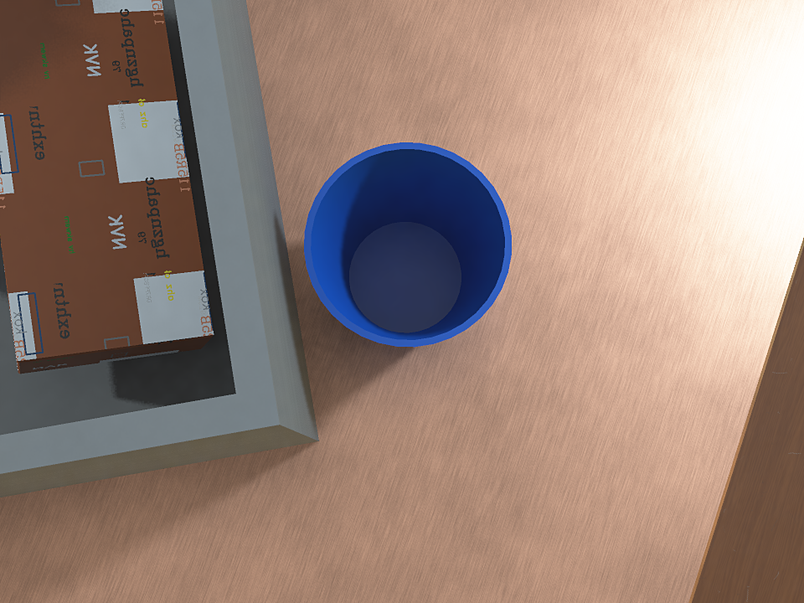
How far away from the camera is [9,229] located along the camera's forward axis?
0.552 m

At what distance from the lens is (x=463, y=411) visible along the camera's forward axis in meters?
0.609

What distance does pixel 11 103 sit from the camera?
22.15 inches

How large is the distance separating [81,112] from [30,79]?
0.028 meters

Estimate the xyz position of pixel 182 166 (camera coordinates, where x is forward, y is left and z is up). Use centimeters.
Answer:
(58.1, 10.5, 6.5)

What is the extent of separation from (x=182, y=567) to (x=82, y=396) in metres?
0.099

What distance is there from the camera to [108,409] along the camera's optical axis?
23.80 inches

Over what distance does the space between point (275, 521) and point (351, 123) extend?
20.7 centimetres

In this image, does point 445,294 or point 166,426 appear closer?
point 166,426

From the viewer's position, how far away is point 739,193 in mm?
626

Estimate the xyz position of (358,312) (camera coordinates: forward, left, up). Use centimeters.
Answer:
(59.6, 2.1, -0.6)

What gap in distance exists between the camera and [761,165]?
2.061 ft

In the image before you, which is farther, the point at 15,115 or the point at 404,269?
the point at 404,269

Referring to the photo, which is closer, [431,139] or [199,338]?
[199,338]

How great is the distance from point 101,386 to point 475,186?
0.710 ft

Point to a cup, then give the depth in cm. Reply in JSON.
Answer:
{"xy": [408, 244], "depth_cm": 61.6}

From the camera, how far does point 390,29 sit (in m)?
0.636

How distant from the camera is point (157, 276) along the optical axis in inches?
22.34
